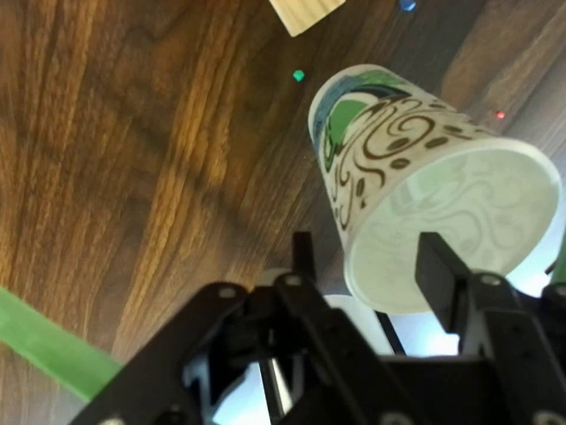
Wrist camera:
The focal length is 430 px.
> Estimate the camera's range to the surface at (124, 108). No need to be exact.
23 centimetres
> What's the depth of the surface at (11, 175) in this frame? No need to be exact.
24 centimetres
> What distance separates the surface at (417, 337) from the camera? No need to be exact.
44 centimetres
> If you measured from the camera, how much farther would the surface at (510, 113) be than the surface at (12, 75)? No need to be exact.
8 centimetres
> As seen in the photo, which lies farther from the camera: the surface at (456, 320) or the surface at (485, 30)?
the surface at (485, 30)
